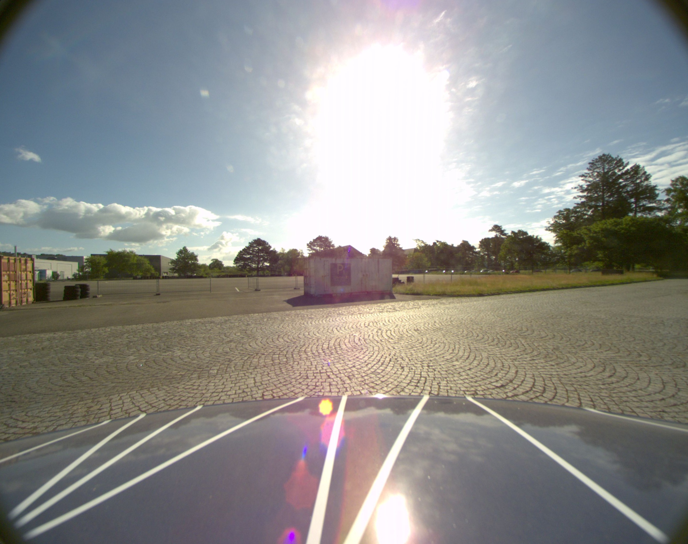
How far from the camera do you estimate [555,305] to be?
37.5ft

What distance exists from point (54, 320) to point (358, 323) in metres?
11.9

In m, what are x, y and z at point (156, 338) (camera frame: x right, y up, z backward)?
(-5.19, -1.76, -6.64)

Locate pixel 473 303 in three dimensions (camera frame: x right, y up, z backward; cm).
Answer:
(694, -155, -1311)

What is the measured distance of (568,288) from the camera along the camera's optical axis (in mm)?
21180

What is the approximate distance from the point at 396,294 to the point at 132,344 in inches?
584

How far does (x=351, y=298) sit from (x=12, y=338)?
13195 mm

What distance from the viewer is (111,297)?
1728 cm

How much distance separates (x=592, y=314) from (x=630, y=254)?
53.5 metres

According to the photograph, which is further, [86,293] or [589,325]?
[86,293]

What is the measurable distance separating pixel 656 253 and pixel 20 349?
70.8 metres

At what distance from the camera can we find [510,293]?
1726 centimetres

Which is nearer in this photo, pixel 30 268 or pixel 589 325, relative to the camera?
pixel 589 325

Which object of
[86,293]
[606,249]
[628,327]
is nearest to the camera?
[628,327]

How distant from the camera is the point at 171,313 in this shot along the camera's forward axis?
10.7 m

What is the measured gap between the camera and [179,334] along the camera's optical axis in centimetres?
719

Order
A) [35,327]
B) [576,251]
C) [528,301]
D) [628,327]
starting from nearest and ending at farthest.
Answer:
[628,327], [35,327], [528,301], [576,251]

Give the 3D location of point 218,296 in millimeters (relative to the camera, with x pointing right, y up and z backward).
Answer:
(-9050, -1572, -17219)

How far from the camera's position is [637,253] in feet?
139

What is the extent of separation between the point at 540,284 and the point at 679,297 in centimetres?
739

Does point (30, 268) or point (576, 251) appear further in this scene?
point (576, 251)

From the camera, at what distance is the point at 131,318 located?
9.72 meters

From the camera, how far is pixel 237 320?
9.08 meters
